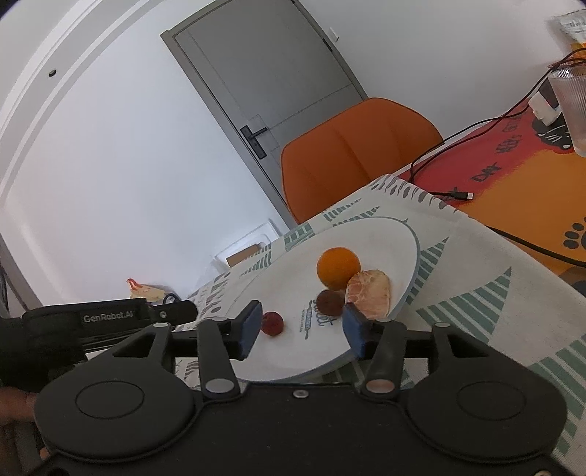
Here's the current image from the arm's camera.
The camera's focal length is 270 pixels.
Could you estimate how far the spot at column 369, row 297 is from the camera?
approx. 8.2 inches
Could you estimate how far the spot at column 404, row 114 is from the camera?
approx. 26.6 inches
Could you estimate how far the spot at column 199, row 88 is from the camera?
approx. 57.5 inches
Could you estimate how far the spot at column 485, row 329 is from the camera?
approx. 5.4 inches
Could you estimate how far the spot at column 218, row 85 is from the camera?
approx. 57.7 inches
